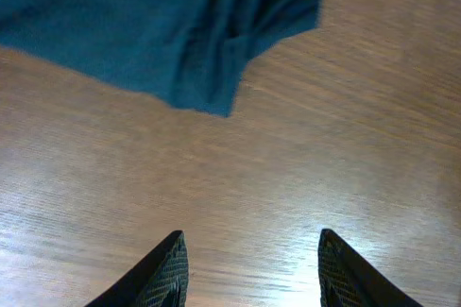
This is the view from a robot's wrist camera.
1. What's the depth of the cloth at (158, 28) in this frame?
5.9 inches
2. Please check if the fingers are aligned to the cloth at (158, 28) within 2 inches. Reply YES or NO.
NO
